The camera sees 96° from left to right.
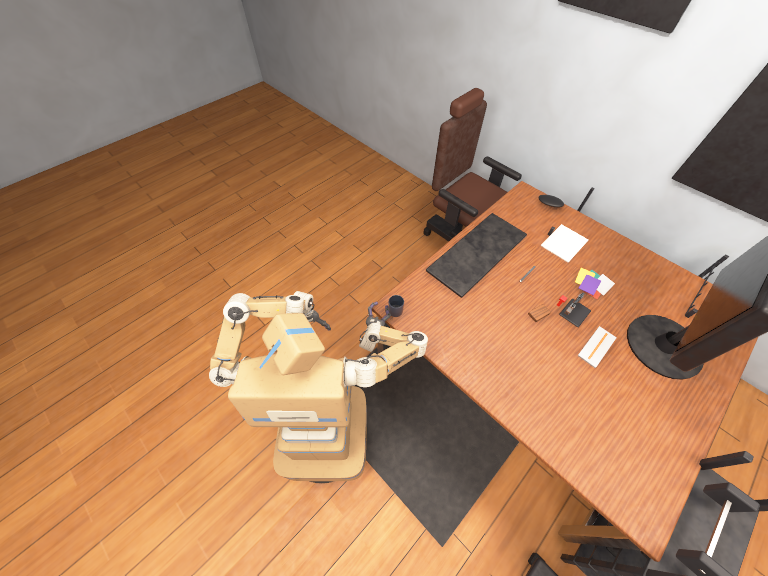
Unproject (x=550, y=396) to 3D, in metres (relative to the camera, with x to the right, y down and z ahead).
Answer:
(0.752, 0.490, 1.564)

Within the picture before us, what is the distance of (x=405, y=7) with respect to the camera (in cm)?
253.5

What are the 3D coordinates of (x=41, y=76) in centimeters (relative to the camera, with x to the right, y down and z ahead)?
(-314.3, -194.1, 317.9)

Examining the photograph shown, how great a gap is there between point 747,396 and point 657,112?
197.0 cm

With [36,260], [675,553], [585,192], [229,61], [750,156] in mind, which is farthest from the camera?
[229,61]

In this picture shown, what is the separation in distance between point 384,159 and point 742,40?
2.717 m

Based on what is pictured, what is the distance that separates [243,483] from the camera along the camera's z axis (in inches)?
79.31

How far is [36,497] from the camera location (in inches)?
77.67

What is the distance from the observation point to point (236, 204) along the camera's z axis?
3.317 meters

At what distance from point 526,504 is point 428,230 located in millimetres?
2076

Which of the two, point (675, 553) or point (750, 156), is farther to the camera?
point (750, 156)

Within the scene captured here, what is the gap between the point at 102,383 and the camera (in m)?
2.342

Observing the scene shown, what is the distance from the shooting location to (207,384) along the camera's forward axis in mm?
2340

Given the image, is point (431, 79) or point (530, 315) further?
point (431, 79)

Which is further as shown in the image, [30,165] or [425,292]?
[30,165]

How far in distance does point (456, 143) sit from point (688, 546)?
2249 millimetres

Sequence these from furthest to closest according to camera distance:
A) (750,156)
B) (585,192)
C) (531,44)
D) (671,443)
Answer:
(585,192) → (531,44) → (750,156) → (671,443)

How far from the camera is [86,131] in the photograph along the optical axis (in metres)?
3.644

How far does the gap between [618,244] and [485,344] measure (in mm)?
1113

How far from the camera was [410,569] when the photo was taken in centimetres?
179.9

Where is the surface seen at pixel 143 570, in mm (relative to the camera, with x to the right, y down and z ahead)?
(-1245, 1463, 1794)

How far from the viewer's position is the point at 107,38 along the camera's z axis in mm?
3340

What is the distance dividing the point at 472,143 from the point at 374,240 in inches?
43.99
